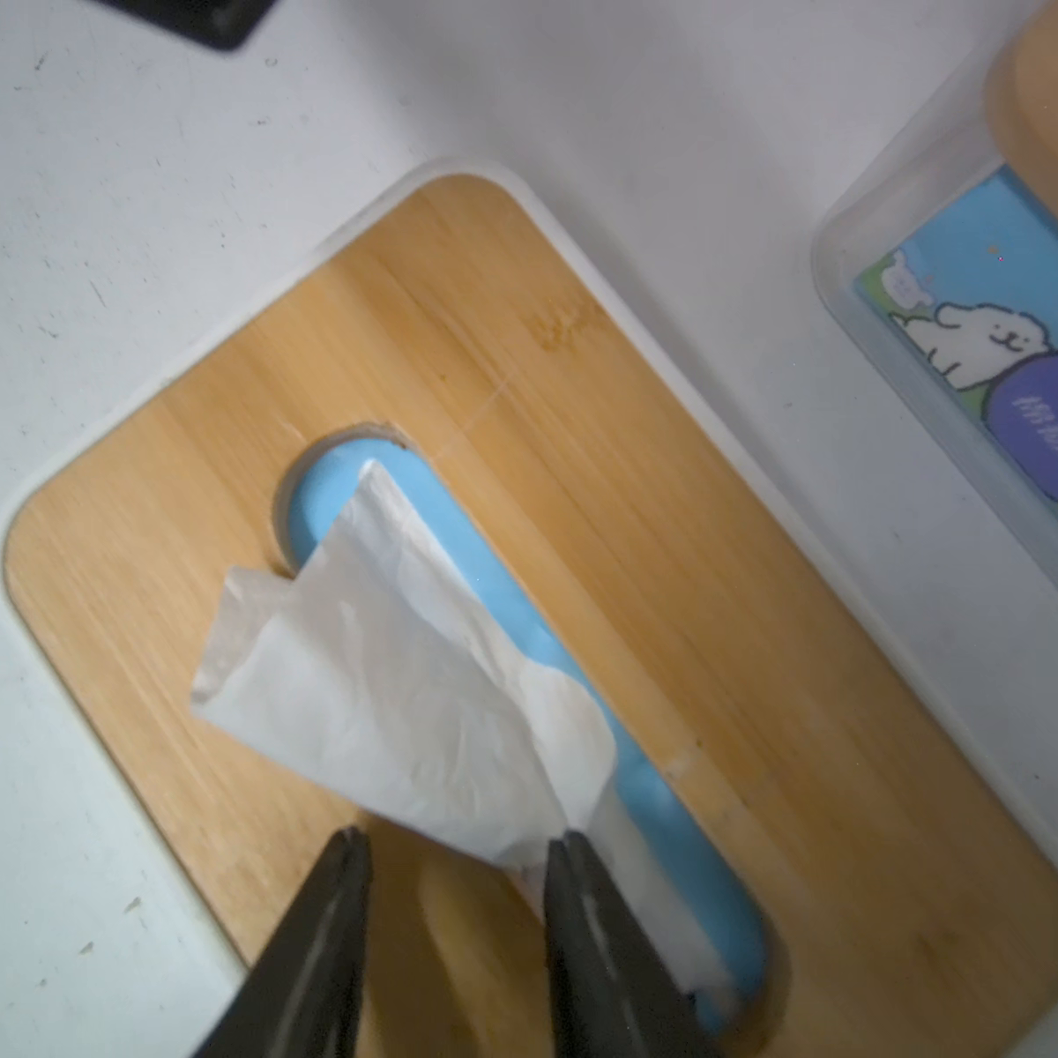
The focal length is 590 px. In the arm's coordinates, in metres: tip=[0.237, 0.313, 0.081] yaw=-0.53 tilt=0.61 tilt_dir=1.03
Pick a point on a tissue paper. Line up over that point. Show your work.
Tissue paper: at (403, 696)
Where the gripper would land: (451, 864)
Error right in the image: about -0.008 m
Error up in the image: about 0.025 m
Image right, in the arm's axes = (cos(yaw), sin(yaw)) = (cos(-0.53), sin(-0.53)) = (0.863, -0.506)
Image up, in the arm's axes = (-sin(yaw), cos(yaw)) = (0.506, 0.863)
Move = error right * image right + error up * image up = -0.008 * (0.863, -0.506) + 0.025 * (0.506, 0.863) = (0.006, 0.026) m
New position = tip + move = (0.237, 0.313) + (0.006, 0.026) = (0.243, 0.339) m
Length of the move = sqrt(0.006^2 + 0.026^2) = 0.027 m
Lined up before moving (within 0.02 m)? 0.027 >= 0.02, so no
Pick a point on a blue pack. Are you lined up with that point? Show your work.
Blue pack: at (321, 500)
Where the gripper would land: (451, 864)
Error right in the image: about -0.025 m
Error up in the image: about 0.056 m
Image right, in the arm's axes = (cos(yaw), sin(yaw)) = (cos(-0.53), sin(-0.53)) = (0.863, -0.506)
Image up, in the arm's axes = (-sin(yaw), cos(yaw)) = (0.506, 0.863)
Move = error right * image right + error up * image up = -0.025 * (0.863, -0.506) + 0.056 * (0.506, 0.863) = (0.007, 0.061) m
New position = tip + move = (0.237, 0.313) + (0.007, 0.061) = (0.244, 0.374) m
Length of the move = sqrt(0.007^2 + 0.061^2) = 0.061 m
Lined up (within 0.02 m)? 0.061 >= 0.02, so no
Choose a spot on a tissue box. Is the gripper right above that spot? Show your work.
Tissue box: at (514, 348)
Where the gripper would land: (451, 864)
Error right in the image: about 0.011 m
Error up in the image: about 0.083 m
Image right, in the arm's axes = (cos(yaw), sin(yaw)) = (cos(-0.53), sin(-0.53)) = (0.863, -0.506)
Image up, in the arm's axes = (-sin(yaw), cos(yaw)) = (0.506, 0.863)
Move = error right * image right + error up * image up = 0.011 * (0.863, -0.506) + 0.083 * (0.506, 0.863) = (0.051, 0.066) m
New position = tip + move = (0.237, 0.313) + (0.051, 0.066) = (0.288, 0.379) m
Length of the move = sqrt(0.051^2 + 0.066^2) = 0.083 m
Lined up (within 0.02 m)? 0.083 >= 0.02, so no
